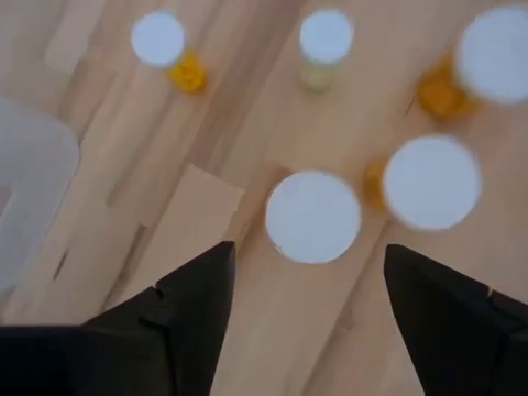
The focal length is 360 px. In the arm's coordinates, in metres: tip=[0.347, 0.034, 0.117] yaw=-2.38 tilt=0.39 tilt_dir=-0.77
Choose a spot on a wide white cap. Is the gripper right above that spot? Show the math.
Wide white cap: at (507, 55)
Going straight down, the gripper lands at: (308, 246)
Offset right in the image ≈ 0.093 m
Offset up in the image ≈ 0.090 m
Image right, in the arm's axes = (cos(yaw), sin(yaw)) = (cos(-2.38), sin(-2.38)) = (-0.724, -0.690)
Image up, in the arm's axes = (-sin(yaw), cos(yaw)) = (0.690, -0.724)
Move = offset right × image right + offset up × image up = 0.093 × (-0.724, -0.690) + 0.090 × (0.690, -0.724) = (-0.005, -0.129) m
New position = tip + move = (0.347, 0.034) + (-0.005, -0.129) = (0.342, -0.095) m
Distance to move = √((-0.005)² + (-0.129)²) = 0.129 m
Lined up (within 0.02 m)? 0.129 ≥ 0.02, so no
